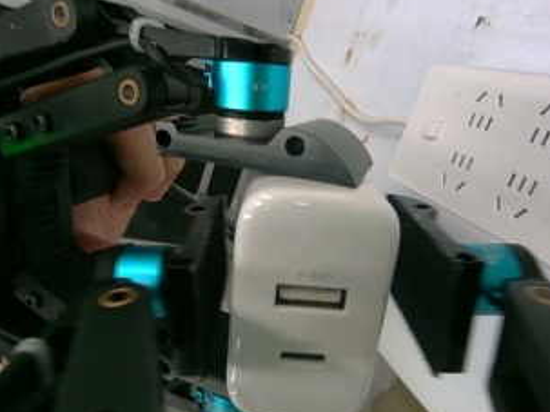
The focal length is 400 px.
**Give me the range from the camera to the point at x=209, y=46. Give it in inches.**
2.6

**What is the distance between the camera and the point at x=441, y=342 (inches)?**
3.5

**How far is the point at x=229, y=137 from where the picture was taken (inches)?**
2.5

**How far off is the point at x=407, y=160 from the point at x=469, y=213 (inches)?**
2.6

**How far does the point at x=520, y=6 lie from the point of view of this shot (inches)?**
10.3

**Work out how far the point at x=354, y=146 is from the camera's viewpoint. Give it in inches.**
2.5

